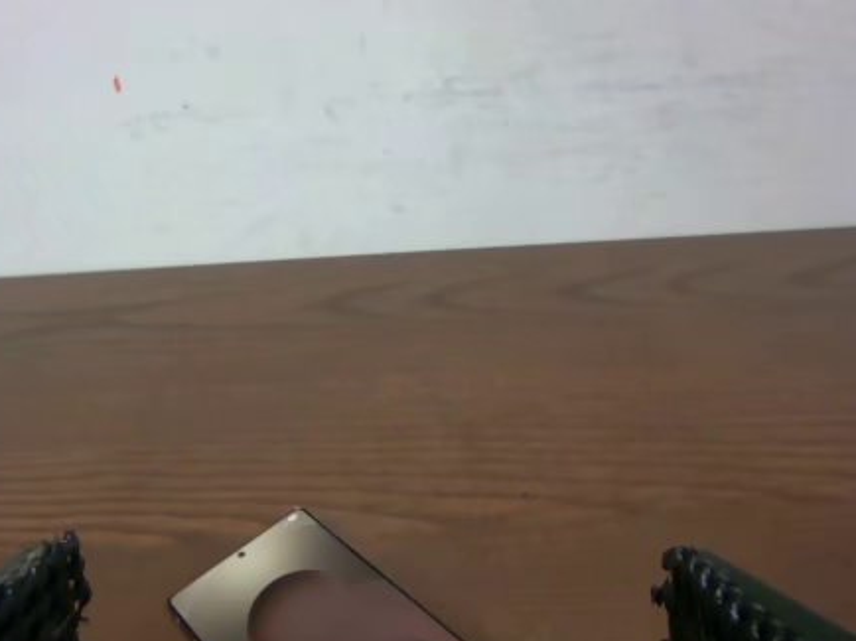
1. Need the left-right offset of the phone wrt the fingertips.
0.027 m left
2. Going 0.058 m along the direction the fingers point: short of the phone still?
Yes
